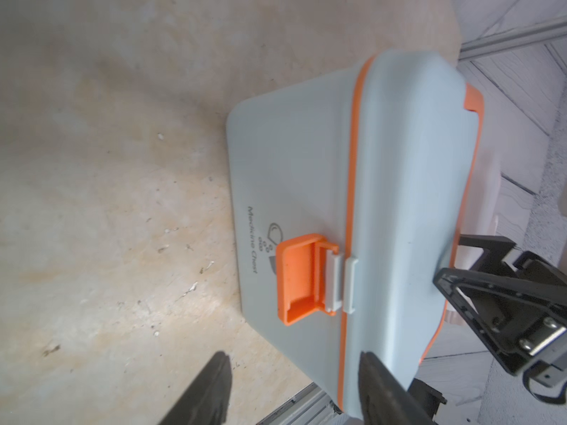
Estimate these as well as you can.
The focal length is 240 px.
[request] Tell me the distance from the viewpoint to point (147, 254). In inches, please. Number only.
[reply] 7.0
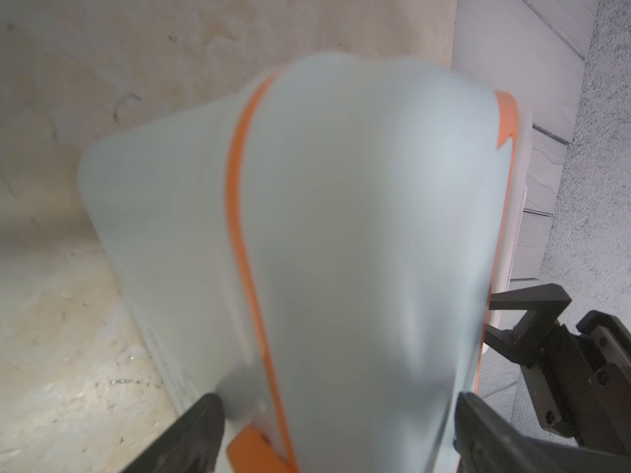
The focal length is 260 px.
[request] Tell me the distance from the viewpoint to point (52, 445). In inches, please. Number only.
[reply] 5.1
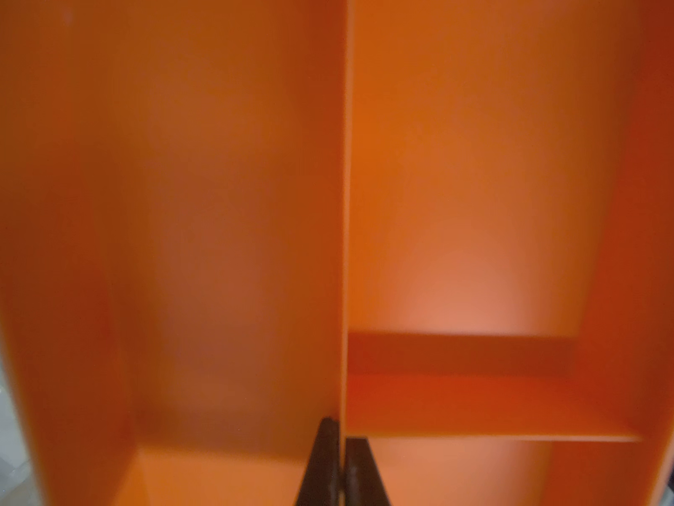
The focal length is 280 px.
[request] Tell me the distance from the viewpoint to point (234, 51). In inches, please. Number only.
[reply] 3.0
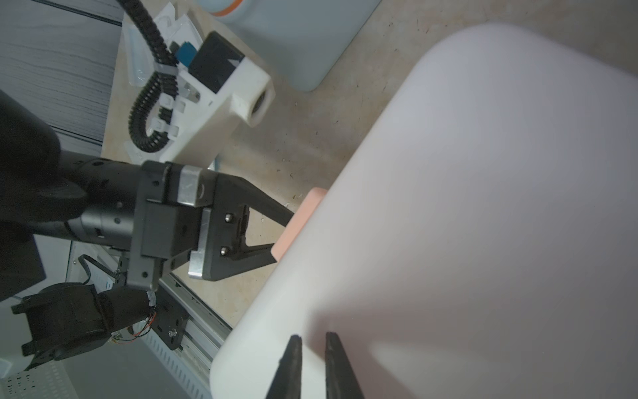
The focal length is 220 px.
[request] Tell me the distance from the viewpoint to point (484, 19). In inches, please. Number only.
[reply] 7.5
